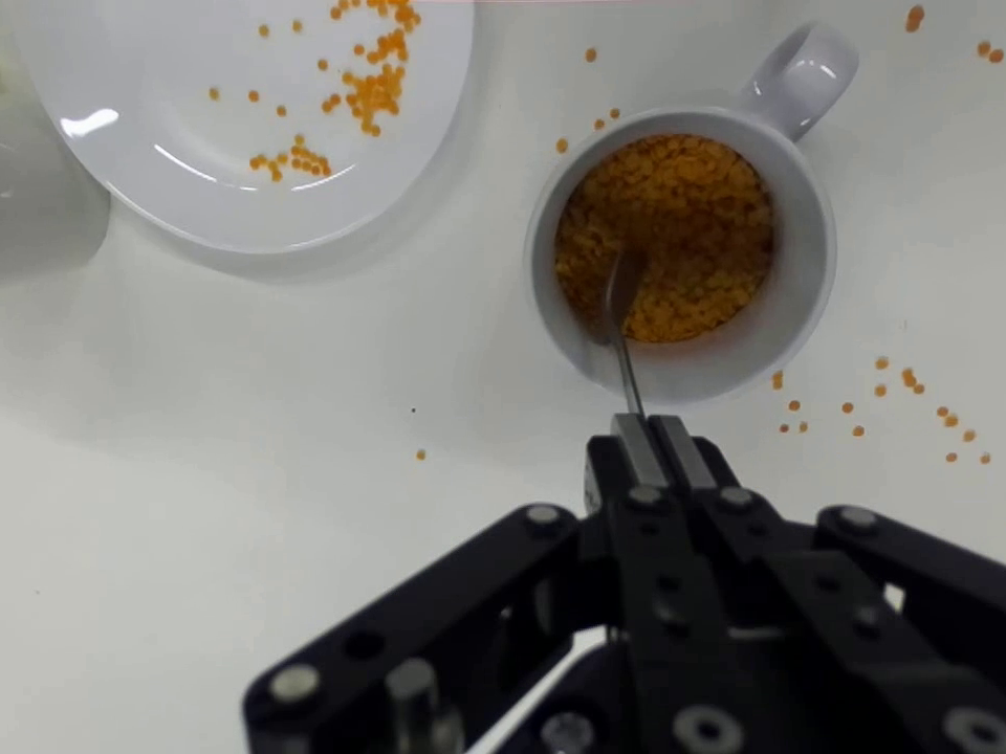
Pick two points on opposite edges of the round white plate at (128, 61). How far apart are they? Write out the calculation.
Actual span ≈ 16.7 cm
Opposite edges: (56, 126), (449, 126)
Span in the image = 449 − 56 = 393 px
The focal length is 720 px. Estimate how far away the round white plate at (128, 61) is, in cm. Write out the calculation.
Distance from the camera = focal length × actual span / span in the image = 720 × 16.7 / 393 = 30.6 cm
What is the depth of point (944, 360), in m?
0.301
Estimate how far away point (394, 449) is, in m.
0.346
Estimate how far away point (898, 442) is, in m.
0.315
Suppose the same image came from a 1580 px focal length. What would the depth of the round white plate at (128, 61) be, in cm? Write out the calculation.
Distance from the camera = focal length × actual span / span in the image = 1580 × 16.7 / 393 = 67.1 cm
